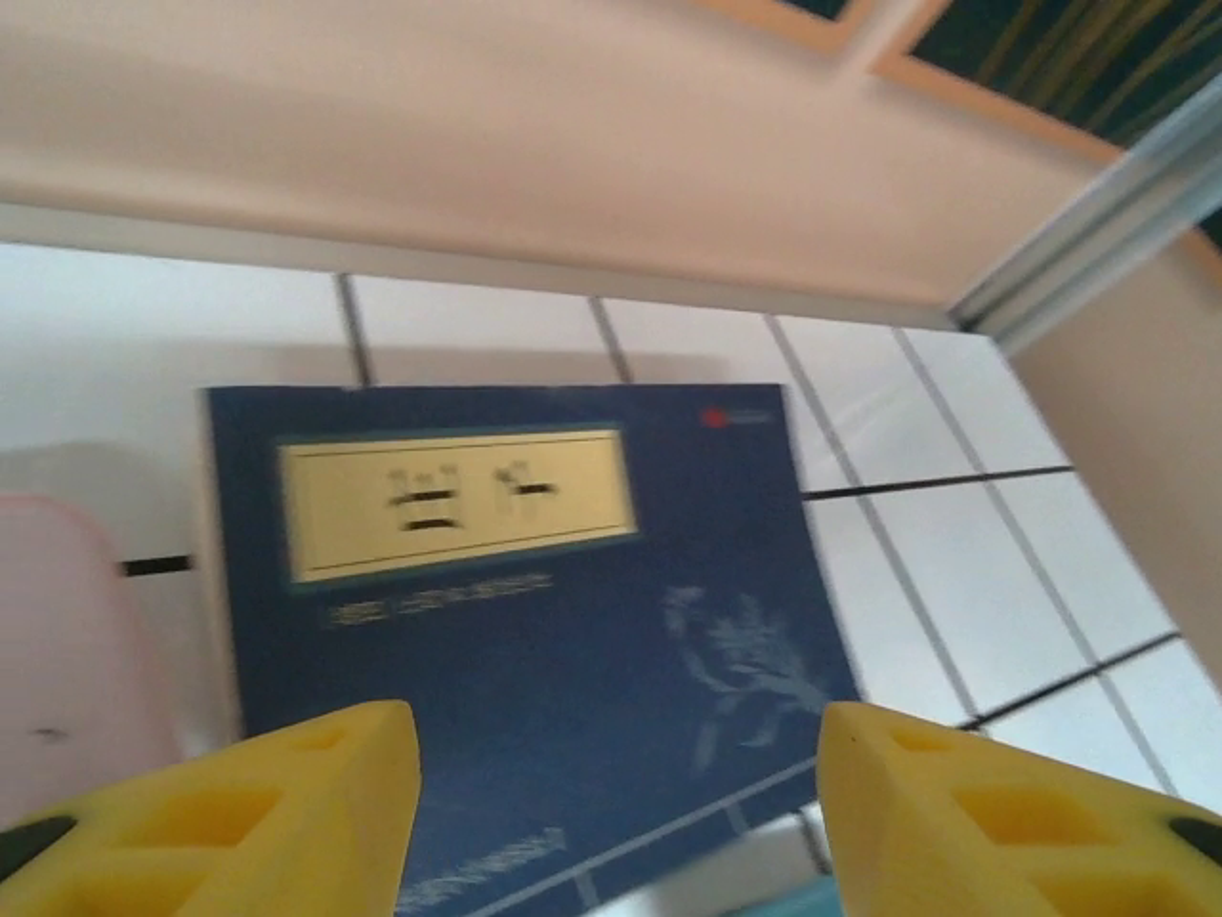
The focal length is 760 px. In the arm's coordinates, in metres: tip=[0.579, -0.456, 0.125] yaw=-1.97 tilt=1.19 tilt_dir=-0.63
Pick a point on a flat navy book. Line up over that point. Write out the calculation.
Flat navy book: at (516, 612)
Going straight down, the gripper lands at: (383, 874)
Offset right in the image ≈ 0.015 m
Offset up in the image ≈ 0.056 m
Image right, in the arm's axes = (cos(yaw), sin(yaw)) = (cos(-1.97), sin(-1.97)) = (-0.389, -0.921)
Image up, in the arm's axes = (-sin(yaw), cos(yaw)) = (0.921, -0.389)
Move = offset right × image right + offset up × image up = 0.015 × (-0.389, -0.921) + 0.056 × (0.921, -0.389) = (0.046, -0.036) m
Target = tip + move = (0.579, -0.456) + (0.046, -0.036) = (0.625, -0.492) m
Distance to move = √(0.046² + (-0.036)²) = 0.058 m
Lined up to begin with (within 0.02 m)? 0.058 ≥ 0.02, so no
